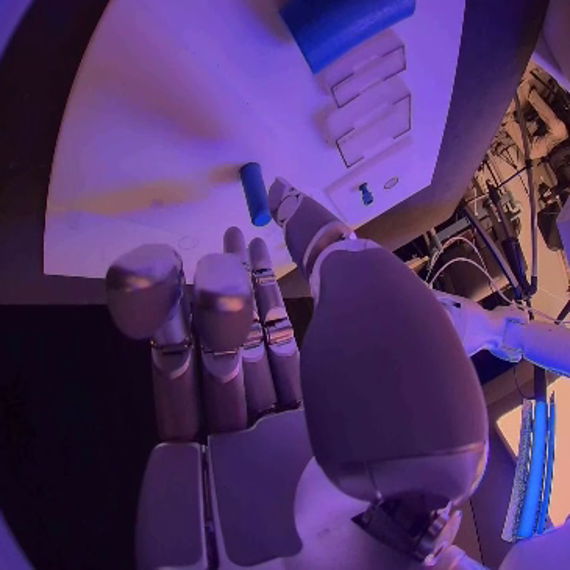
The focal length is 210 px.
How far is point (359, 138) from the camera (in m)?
0.15
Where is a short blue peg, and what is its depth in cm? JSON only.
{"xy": [256, 192], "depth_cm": 13.4}
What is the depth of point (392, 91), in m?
0.12
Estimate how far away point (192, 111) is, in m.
0.10
